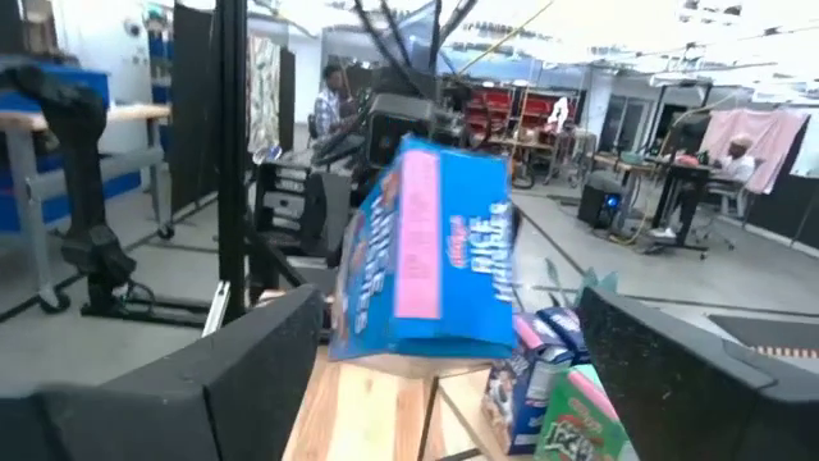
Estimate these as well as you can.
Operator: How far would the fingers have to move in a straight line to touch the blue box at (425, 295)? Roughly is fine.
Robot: Around 2 cm, I'd say.
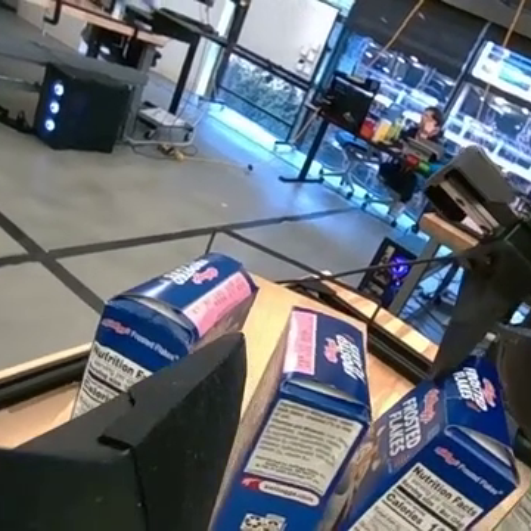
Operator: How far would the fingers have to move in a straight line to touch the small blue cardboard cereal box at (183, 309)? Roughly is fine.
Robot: Around 11 cm, I'd say.
